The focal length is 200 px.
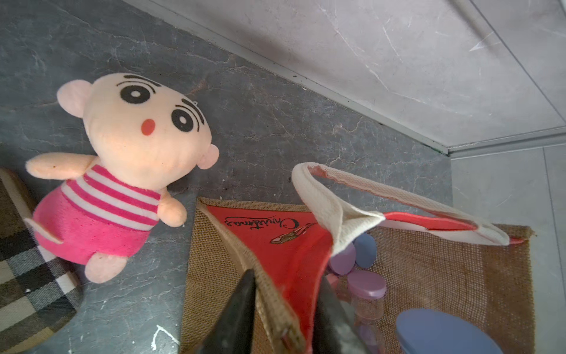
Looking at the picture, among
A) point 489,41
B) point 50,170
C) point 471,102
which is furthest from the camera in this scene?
point 471,102

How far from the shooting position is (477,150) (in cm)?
61.1

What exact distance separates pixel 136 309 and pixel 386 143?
543mm

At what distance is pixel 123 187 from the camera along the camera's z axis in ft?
0.597

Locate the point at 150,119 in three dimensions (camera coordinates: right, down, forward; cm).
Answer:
(-12.0, -4.3, 18.0)

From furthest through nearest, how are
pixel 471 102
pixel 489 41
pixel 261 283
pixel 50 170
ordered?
pixel 471 102
pixel 489 41
pixel 50 170
pixel 261 283

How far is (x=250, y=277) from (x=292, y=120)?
303mm

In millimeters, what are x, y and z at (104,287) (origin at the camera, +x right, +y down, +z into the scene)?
(-197, 122, 220)

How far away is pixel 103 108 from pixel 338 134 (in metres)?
0.364

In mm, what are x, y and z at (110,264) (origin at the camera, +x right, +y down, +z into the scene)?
(-156, 81, 179)

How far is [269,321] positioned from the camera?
7.2cm

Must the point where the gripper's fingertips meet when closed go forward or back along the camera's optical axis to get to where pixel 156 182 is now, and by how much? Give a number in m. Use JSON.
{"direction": "forward", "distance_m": 0.098}

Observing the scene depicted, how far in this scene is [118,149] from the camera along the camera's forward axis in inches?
6.72

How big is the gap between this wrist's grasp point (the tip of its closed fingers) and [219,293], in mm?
190

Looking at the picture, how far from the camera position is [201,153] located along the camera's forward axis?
21.7 centimetres

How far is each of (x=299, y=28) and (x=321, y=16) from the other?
3.5cm

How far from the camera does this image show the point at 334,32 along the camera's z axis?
0.297 m

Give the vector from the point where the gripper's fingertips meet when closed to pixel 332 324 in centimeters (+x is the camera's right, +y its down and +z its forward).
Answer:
(1.6, -0.3, -3.1)

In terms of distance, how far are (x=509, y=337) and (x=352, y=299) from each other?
127 mm

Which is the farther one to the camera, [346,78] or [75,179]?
[346,78]

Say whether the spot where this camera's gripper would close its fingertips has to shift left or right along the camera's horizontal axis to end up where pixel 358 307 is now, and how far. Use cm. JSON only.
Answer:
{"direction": "right", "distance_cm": 9.1}

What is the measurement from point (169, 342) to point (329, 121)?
1.335 feet

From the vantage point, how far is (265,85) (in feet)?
1.126

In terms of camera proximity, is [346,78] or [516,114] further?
[516,114]

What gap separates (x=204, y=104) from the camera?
0.290 meters

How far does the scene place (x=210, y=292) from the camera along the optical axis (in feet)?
0.805

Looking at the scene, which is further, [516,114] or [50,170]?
[516,114]
